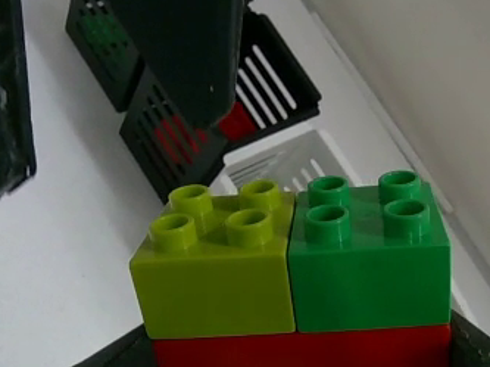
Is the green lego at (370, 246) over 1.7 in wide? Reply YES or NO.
NO
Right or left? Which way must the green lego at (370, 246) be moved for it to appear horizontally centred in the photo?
left
